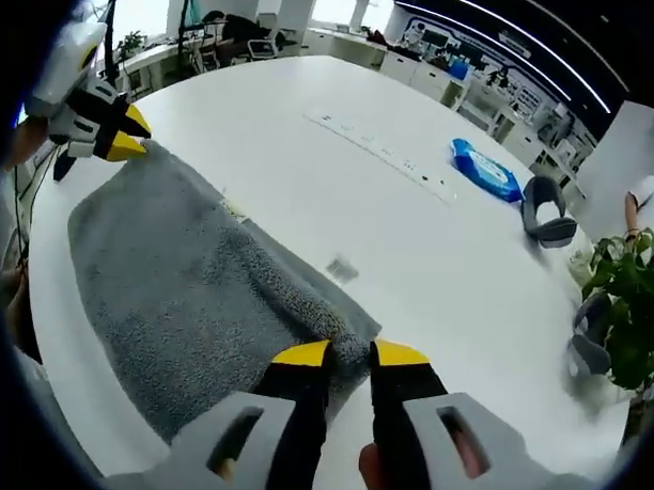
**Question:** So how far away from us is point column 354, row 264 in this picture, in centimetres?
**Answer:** around 20.6 cm

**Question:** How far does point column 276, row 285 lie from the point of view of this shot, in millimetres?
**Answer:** around 144 mm

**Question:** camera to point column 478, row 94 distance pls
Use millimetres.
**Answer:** around 1554 mm

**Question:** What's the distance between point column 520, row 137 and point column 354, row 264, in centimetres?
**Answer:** around 255.2 cm

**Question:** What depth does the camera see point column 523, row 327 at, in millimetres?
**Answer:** around 195 mm

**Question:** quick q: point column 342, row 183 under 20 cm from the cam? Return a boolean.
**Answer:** false

